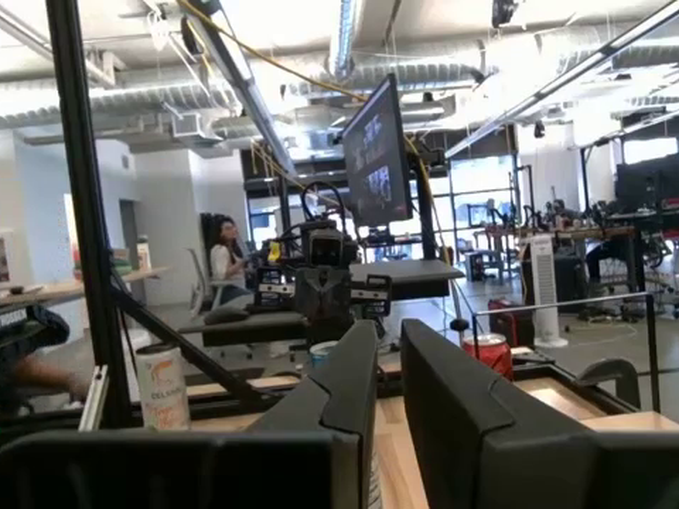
Of the spot at (543, 321) and the spot at (577, 30), which lies nearer to the camera?
The spot at (543, 321).
In this image, which is closer: the spot at (313, 130) or the spot at (634, 248)?
The spot at (634, 248).
Which sits closer to the camera, the spot at (415, 60) or the spot at (235, 378), in this frame?
The spot at (235, 378).
the depth at the spot at (399, 294) (centimeters)? Round it.
118 cm.
How far does the spot at (577, 30) sit from the spot at (313, 130) (centimeters)? Round it.
279 cm.
